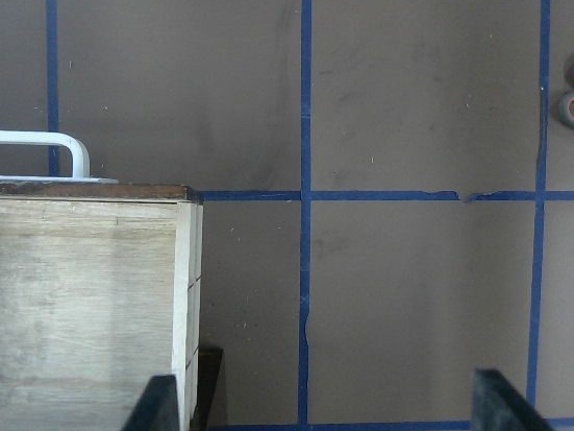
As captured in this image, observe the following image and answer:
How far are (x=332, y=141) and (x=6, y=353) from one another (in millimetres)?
327

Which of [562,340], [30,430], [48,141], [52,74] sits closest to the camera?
[48,141]

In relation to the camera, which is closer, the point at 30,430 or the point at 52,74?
the point at 30,430

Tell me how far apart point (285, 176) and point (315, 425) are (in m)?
0.26

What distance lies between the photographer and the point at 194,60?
460mm

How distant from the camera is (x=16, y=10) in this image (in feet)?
1.47

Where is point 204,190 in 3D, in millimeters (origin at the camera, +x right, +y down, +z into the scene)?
(-80, -24, 472)

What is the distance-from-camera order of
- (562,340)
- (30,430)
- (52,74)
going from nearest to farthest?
1. (30,430)
2. (52,74)
3. (562,340)

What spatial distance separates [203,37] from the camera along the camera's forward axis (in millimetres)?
458

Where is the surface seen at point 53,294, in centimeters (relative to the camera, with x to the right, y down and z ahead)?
(-17.1, 5.8, 35.5)

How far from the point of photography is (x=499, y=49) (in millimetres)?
473

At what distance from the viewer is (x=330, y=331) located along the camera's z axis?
491 millimetres

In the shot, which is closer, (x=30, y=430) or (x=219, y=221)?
(x=30, y=430)

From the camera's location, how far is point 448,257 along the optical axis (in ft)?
1.61

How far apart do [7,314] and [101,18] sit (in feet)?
0.91

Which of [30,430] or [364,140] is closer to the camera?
[30,430]

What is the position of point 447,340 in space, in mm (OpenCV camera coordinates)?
(164, 128, 497)

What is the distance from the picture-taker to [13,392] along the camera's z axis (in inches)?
13.90

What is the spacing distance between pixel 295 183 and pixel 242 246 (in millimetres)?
82

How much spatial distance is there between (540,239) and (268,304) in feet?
0.93

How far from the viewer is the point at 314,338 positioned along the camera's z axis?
491 millimetres

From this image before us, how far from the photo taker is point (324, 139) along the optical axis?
473mm

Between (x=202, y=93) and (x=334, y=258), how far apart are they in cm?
20.6
